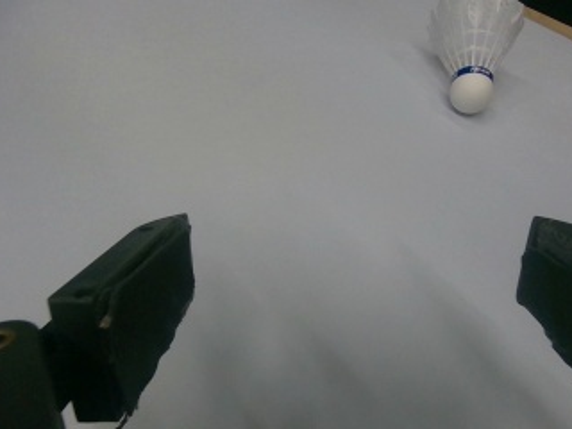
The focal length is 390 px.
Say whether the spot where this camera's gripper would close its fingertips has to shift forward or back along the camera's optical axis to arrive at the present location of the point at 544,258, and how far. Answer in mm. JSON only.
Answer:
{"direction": "back", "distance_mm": 34}

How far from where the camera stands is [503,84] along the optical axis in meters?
0.273

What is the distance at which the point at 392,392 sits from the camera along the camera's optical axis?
0.132 metres

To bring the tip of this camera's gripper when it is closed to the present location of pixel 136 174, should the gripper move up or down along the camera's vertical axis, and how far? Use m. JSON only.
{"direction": "up", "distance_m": 0.026}

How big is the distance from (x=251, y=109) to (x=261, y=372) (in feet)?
0.489

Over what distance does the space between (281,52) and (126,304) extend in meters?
0.244

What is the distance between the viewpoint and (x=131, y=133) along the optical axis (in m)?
0.208

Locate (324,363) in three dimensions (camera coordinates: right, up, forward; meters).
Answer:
(0.014, -0.053, 0.137)

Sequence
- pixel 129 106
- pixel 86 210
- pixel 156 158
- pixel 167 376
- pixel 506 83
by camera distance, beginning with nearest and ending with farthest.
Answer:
pixel 167 376 → pixel 86 210 → pixel 156 158 → pixel 129 106 → pixel 506 83

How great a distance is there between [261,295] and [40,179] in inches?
4.58

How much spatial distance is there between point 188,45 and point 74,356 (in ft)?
0.818

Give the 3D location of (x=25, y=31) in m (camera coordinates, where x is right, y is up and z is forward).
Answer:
(-0.168, 0.119, 0.264)

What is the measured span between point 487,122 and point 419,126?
4.9 centimetres

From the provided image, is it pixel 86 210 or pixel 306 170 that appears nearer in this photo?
pixel 86 210

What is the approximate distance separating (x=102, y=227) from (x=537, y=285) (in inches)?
6.24

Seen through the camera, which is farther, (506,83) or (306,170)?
(506,83)

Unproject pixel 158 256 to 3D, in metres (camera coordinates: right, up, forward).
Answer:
(-0.025, -0.008, 0.077)

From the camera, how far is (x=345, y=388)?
0.132m

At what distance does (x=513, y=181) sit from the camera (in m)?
0.206

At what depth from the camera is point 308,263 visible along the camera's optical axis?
0.537 feet

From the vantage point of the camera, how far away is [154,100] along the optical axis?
8.94 inches

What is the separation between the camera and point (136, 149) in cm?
20.0

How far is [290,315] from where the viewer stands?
14.8 centimetres

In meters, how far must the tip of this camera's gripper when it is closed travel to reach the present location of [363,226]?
0.070

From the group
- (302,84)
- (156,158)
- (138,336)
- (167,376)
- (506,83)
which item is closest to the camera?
(138,336)

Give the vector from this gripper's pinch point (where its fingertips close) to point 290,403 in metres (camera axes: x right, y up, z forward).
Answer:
(-0.016, -0.056, 0.017)

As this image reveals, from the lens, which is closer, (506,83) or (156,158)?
(156,158)
